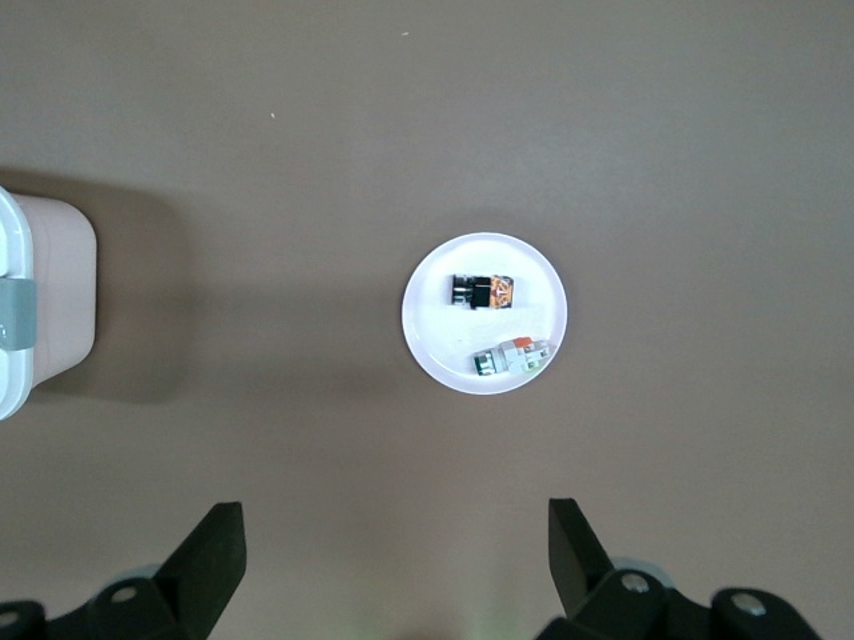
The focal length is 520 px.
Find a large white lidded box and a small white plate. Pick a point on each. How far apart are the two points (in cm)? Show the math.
Large white lidded box: pixel (42, 299), depth ≈ 49.6 cm
Small white plate: pixel (449, 346), depth ≈ 60.2 cm
Gap in the image plane ≈ 40.2 cm
Depth gap = 60.2 − 49.6 = 10.6 cm
Total distance = √(gap in the image plane² + depth gap²) = √(40.2² + 10.6²) = 41.6 cm
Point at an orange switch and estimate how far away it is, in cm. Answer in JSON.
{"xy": [483, 291], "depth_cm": 56.5}
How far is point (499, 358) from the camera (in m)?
0.58
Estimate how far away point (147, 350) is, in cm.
62.2
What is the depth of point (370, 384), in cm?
61.9
